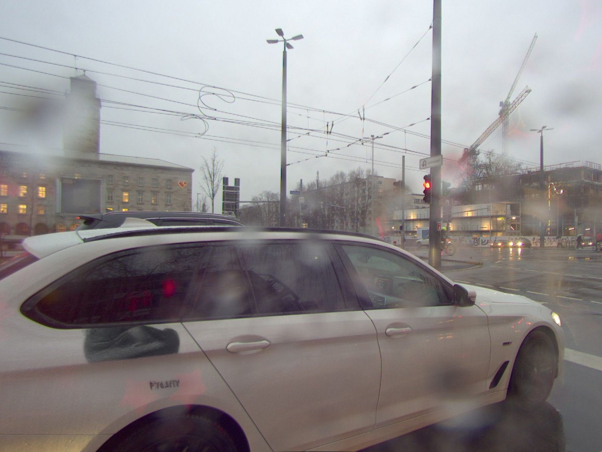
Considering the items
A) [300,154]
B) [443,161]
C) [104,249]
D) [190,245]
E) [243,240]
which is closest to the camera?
[104,249]

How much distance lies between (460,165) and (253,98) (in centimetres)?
1371

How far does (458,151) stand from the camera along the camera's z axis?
13940 millimetres

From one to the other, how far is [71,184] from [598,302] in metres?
53.8

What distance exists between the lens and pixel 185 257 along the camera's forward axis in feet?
6.52

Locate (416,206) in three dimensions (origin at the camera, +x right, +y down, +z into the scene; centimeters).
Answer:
(476, -76, 1495)

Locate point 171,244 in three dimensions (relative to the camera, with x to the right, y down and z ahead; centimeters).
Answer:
(-67, 9, 197)

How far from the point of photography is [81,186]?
48.4m

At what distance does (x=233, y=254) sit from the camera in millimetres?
2113

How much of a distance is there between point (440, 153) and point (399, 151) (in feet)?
5.60

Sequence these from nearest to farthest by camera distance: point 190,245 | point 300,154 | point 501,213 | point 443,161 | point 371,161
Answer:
1. point 190,245
2. point 443,161
3. point 371,161
4. point 300,154
5. point 501,213

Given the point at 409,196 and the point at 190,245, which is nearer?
the point at 190,245

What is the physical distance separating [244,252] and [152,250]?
494 millimetres

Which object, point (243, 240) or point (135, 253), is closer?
point (135, 253)

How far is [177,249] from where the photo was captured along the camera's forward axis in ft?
6.64

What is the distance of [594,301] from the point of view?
729 centimetres

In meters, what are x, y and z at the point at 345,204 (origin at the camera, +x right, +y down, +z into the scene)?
(6.41, -2.97, 53.19)

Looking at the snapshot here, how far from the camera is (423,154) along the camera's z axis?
47.9ft

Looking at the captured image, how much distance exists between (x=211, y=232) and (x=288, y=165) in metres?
21.5

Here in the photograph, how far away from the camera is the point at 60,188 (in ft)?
156

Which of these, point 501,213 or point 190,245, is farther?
point 501,213

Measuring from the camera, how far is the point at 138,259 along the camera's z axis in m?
1.99

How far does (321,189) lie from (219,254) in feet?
70.4
